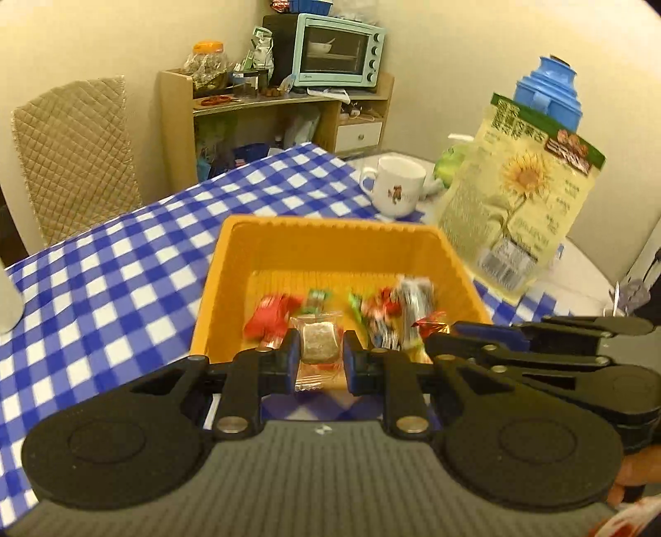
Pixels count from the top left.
Operator: What's the distance to the surface at (x=470, y=96) from the camera position? (Unit: cm) Answer in JSON.
Robot: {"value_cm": 95.8}
Operator: What's the distance to the surface at (x=327, y=277) from the camera position? (Unit: cm) Answer in JSON.
Robot: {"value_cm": 38.6}
Operator: What's the distance to the surface at (x=325, y=112) from the camera position? (Unit: cm) Answer in JSON.
Robot: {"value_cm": 113.9}
Operator: What's the distance to the surface at (x=458, y=144) from the camera position? (Unit: cm) Answer in JSON.
Robot: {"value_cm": 59.2}
Operator: What's the distance to the surface at (x=203, y=189) from the camera position? (Unit: cm) Answer in JSON.
Robot: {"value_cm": 51.5}
Operator: What's the distance to the surface at (x=546, y=136) from the camera position? (Unit: cm) Answer in JSON.
Robot: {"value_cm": 31.4}
Operator: From this vantage point, how far off is the surface at (x=66, y=340)? (Unit: cm) Answer in JSON.
Robot: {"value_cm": 25.2}
